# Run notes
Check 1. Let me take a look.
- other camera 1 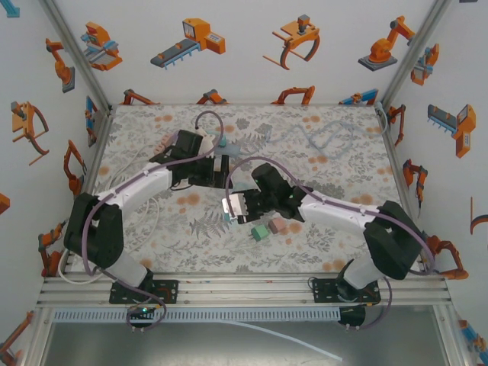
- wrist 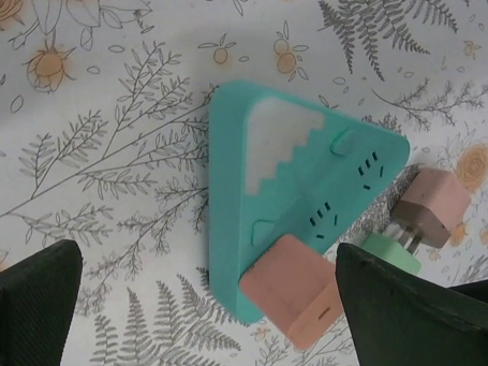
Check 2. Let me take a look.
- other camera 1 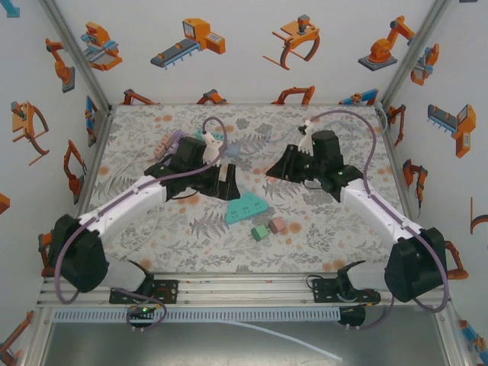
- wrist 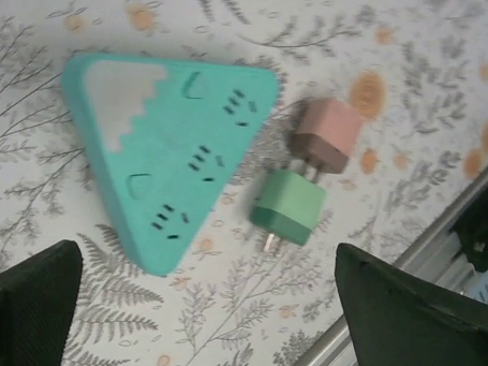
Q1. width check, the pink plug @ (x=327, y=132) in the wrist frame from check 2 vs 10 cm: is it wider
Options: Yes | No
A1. No

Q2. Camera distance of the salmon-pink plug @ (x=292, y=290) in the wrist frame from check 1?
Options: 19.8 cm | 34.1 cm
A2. 19.8 cm

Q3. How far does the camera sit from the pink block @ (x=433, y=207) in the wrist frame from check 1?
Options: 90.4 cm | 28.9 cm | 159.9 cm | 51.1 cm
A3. 28.9 cm

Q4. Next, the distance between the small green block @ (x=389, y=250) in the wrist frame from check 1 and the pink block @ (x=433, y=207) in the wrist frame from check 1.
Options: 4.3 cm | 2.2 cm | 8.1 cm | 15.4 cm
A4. 4.3 cm

